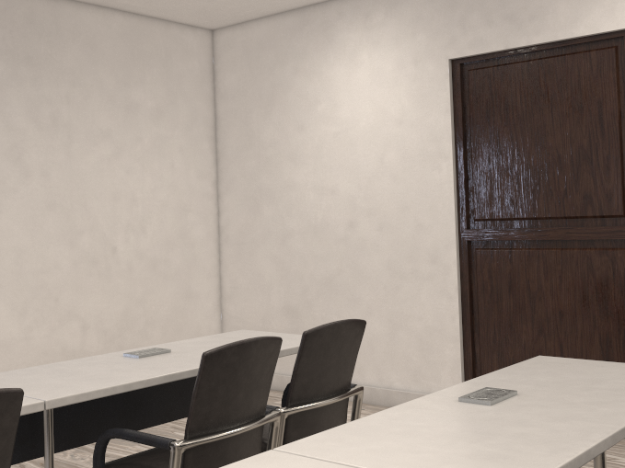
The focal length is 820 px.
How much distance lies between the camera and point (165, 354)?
3317 mm

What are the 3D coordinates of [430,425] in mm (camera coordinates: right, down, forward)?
(295, 482, 2112)

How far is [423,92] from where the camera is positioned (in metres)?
5.52

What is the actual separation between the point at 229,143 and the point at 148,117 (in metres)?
0.77

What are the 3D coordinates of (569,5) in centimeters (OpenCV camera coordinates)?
(152, -136, 490)

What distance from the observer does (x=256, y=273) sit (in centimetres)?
652

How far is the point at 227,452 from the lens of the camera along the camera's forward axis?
2.68 metres

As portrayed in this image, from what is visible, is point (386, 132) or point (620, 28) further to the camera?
point (386, 132)

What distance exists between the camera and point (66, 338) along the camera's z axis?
5.57 metres

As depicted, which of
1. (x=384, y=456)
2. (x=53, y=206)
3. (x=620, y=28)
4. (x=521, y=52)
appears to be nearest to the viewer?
(x=384, y=456)

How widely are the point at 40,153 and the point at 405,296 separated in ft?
8.78

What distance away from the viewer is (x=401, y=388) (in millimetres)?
5723

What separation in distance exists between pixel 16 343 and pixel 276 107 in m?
2.61

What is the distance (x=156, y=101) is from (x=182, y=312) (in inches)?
65.7

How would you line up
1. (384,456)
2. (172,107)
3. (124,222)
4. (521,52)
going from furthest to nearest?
(172,107) → (124,222) → (521,52) → (384,456)

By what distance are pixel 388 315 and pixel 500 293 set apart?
0.83 m

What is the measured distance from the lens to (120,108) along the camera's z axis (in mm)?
5952

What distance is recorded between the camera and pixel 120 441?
496 centimetres

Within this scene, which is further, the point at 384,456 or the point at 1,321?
the point at 1,321

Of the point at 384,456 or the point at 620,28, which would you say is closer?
the point at 384,456

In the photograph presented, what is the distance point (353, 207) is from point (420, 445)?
13.3 feet

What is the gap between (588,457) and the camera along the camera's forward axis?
1.88 metres

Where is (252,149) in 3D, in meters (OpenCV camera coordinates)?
(-0.48, -0.68, 6.50)
